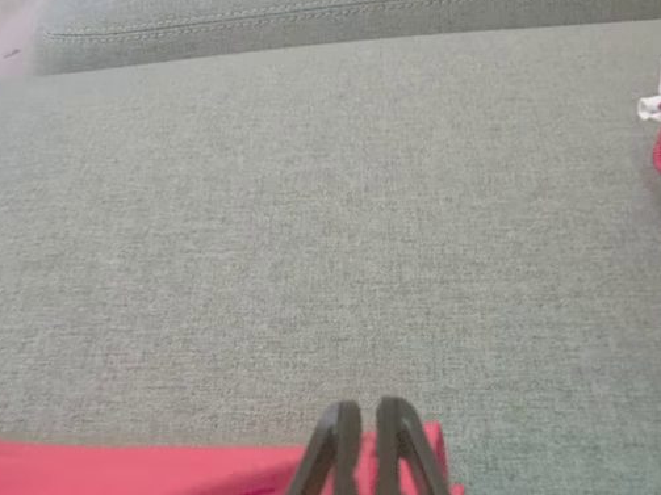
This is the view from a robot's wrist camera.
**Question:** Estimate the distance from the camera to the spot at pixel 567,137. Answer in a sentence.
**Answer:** It's roughly 0.259 meters from the lens.

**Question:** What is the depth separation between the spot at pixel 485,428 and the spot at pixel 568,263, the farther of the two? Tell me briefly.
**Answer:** Looks like 0.041 meters.

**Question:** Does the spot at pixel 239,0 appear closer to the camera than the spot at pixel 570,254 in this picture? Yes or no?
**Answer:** no

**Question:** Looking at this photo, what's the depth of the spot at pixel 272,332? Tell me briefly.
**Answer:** 0.195 meters from the camera.

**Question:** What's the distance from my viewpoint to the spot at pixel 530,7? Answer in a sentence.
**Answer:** It's roughly 0.484 meters from the lens.

